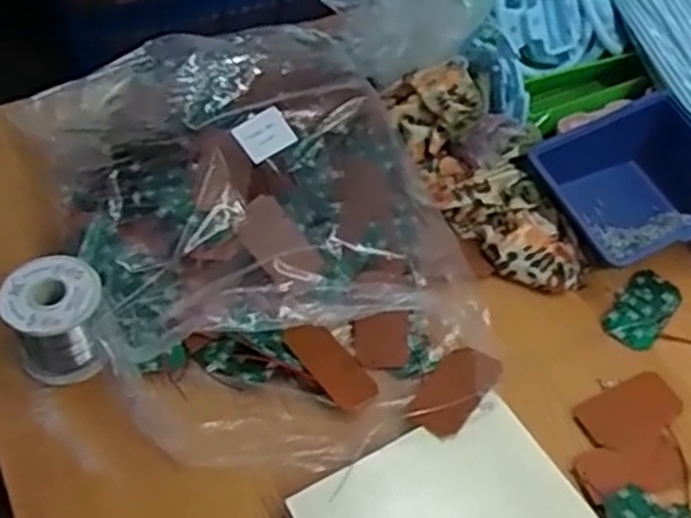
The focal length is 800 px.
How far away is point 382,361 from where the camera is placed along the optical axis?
569mm

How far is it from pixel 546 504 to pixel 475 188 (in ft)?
0.84

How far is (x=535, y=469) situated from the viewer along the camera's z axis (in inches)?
19.79

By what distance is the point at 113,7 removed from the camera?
1.49 m

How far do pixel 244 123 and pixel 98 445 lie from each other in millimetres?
238

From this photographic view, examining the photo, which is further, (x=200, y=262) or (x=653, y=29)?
(x=653, y=29)

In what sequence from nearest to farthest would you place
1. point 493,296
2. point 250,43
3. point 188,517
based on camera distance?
point 188,517
point 493,296
point 250,43

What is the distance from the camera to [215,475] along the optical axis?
49.1 centimetres

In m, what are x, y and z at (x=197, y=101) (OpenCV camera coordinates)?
(-0.110, -0.118, 0.593)

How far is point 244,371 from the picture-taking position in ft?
1.78

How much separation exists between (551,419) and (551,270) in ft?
0.39

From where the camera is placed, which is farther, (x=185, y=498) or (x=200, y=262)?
(x=200, y=262)

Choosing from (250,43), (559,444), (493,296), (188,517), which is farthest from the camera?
(250,43)

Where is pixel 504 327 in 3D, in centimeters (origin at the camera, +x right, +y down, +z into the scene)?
(11.3, 4.9, 57.4)

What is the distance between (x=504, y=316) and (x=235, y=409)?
20.4 centimetres

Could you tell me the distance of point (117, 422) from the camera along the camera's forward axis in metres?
0.52

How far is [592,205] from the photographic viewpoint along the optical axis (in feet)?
2.20

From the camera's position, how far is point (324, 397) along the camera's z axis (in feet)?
1.75

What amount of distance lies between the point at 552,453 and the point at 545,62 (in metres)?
0.36

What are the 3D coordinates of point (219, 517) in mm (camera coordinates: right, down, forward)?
(-75, 154, 475)

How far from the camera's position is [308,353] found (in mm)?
562

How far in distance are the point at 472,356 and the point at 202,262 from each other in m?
0.20

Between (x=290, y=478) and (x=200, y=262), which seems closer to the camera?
(x=290, y=478)
